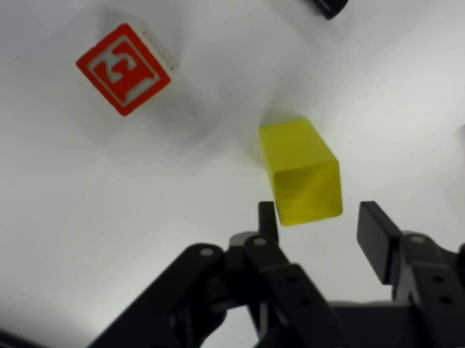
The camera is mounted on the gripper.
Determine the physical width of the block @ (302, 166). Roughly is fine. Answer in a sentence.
I'd put it at 0.03 m.
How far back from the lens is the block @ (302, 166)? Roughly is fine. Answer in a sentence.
The camera is 0.14 m from the block @ (302, 166).
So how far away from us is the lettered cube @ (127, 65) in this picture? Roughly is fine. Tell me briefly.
Approximately 0.14 m.
